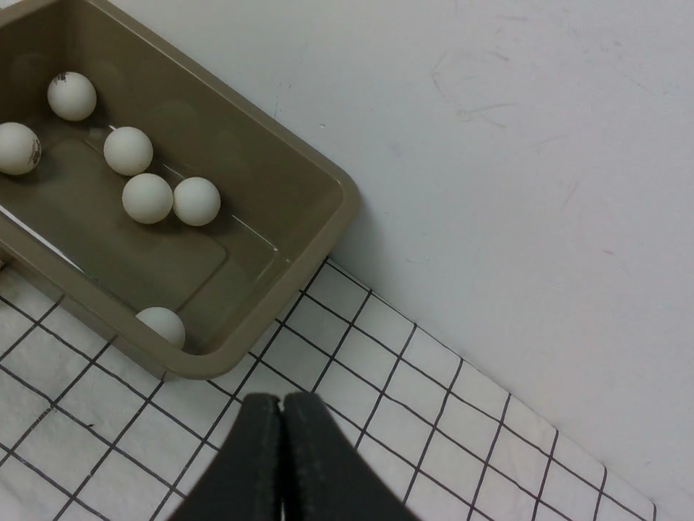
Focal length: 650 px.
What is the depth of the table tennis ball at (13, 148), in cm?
50.0
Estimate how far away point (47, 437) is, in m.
0.42
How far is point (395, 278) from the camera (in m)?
0.56
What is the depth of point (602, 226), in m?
0.43
